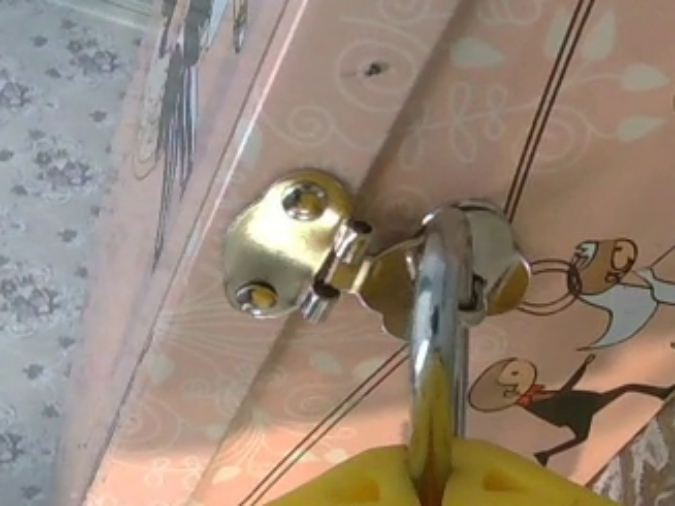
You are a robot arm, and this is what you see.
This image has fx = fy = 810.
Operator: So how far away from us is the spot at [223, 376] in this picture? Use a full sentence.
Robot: Relative to the camera, the spot at [223, 376] sits at a depth of 10.3 centimeters.
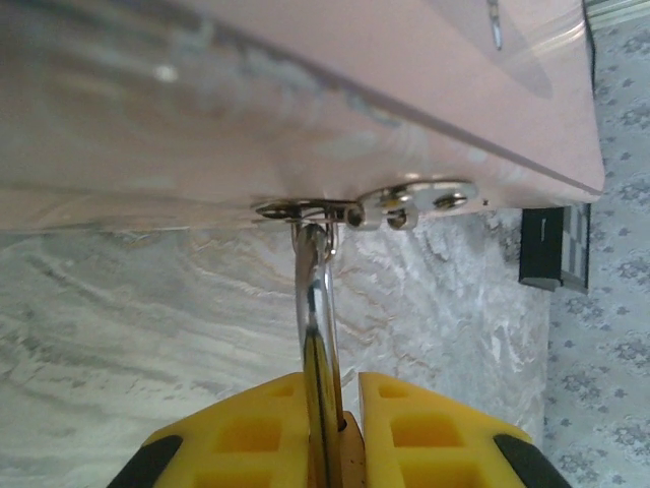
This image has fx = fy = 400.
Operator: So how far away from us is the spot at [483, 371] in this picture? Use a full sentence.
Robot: Relative to the camera, the spot at [483, 371] sits at a depth of 35.4 centimeters.
